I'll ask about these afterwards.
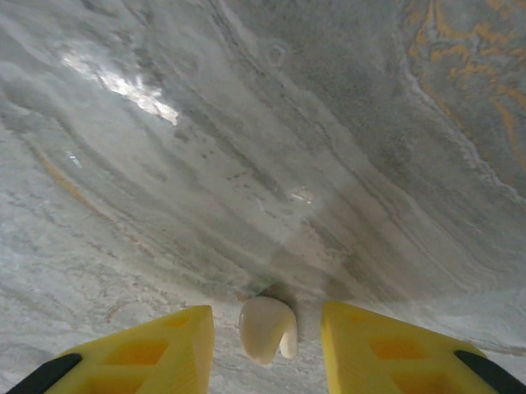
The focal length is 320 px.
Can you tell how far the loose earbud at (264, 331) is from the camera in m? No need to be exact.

0.09

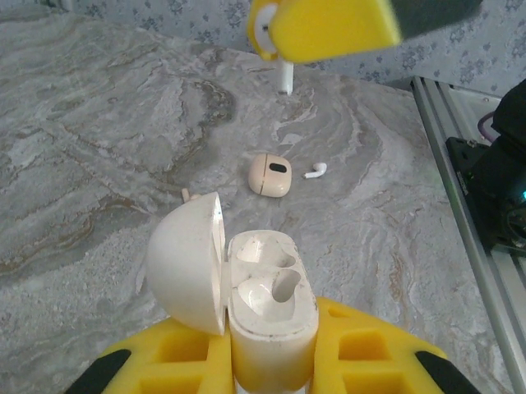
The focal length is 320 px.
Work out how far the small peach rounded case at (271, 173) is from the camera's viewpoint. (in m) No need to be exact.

0.33

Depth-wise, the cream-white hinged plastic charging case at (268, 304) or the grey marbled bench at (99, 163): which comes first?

cream-white hinged plastic charging case

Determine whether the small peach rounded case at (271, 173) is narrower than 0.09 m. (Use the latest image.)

Yep.

